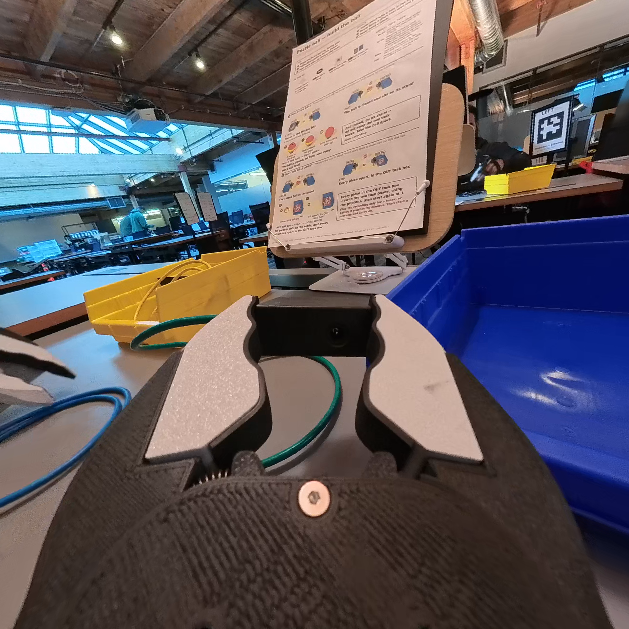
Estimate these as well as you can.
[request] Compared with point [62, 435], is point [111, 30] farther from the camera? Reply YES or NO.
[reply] YES
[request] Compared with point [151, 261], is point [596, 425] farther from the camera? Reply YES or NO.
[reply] NO
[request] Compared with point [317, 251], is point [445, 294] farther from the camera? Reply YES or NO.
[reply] NO
